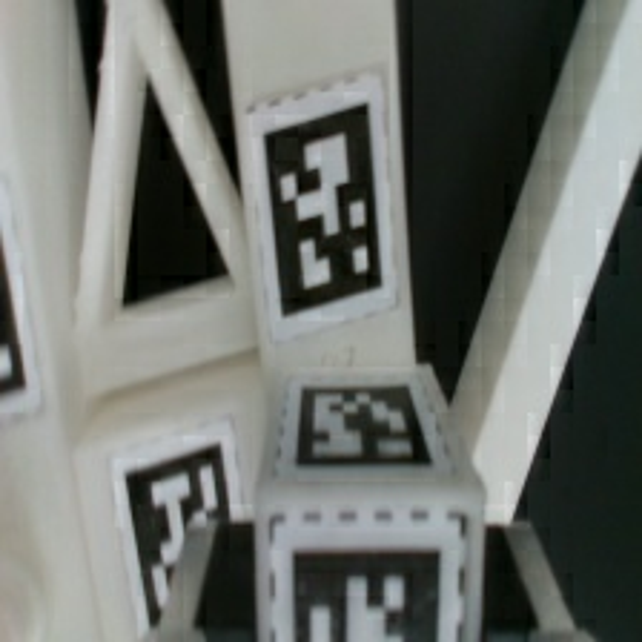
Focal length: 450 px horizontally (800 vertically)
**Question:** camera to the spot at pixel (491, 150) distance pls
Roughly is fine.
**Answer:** about 18 centimeters

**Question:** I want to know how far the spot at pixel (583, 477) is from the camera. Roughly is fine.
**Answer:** about 20 centimeters

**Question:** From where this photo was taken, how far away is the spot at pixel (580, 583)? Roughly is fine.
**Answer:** about 21 centimeters

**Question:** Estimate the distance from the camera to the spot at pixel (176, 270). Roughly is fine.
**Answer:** about 19 centimeters

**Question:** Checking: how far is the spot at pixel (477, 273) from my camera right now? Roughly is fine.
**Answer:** about 19 centimeters

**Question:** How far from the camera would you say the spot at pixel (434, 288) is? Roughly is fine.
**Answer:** about 19 centimeters

